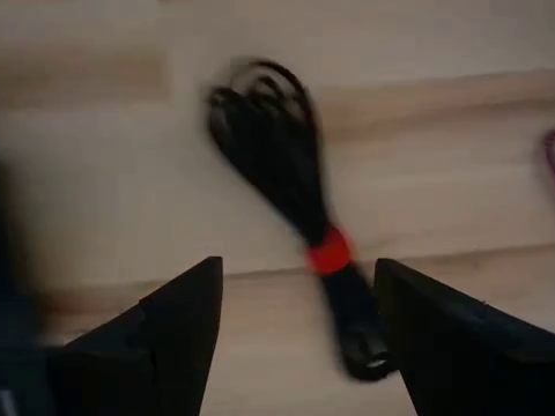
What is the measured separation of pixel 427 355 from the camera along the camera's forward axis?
0.255 feet

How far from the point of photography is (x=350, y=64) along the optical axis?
173 millimetres

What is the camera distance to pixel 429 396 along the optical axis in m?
0.078

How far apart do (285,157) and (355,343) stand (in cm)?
11.5

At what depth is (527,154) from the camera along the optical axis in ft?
0.638

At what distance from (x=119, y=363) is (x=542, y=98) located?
21.8 centimetres

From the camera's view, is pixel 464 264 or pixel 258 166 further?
pixel 464 264

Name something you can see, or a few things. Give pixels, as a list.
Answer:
- red tie (331, 247)

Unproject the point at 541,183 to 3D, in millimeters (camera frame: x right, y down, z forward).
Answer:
(140, -13, 200)

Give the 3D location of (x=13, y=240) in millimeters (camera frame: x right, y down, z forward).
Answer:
(-137, 17, 189)

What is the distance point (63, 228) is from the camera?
0.622ft

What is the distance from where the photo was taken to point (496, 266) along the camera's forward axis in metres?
0.216

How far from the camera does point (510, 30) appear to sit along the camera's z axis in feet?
0.569

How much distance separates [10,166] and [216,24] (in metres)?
0.120

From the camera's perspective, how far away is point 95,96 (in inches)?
6.68

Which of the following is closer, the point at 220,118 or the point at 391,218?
the point at 220,118

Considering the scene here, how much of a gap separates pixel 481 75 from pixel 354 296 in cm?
12.7
